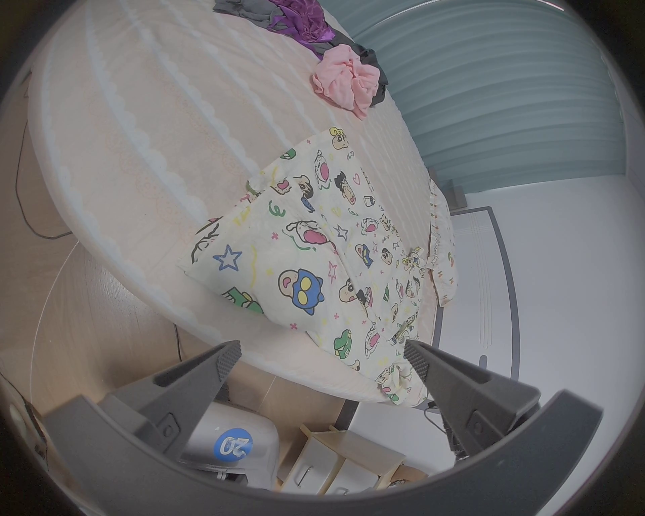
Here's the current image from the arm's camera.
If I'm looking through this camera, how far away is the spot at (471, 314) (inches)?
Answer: 29.0 inches
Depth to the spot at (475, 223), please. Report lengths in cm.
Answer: 104.5 centimeters
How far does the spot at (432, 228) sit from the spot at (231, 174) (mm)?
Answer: 915 millimeters
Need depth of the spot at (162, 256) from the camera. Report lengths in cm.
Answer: 10.8 centimeters
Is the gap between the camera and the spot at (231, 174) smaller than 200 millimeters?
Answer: yes
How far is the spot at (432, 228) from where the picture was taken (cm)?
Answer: 78.7 centimeters
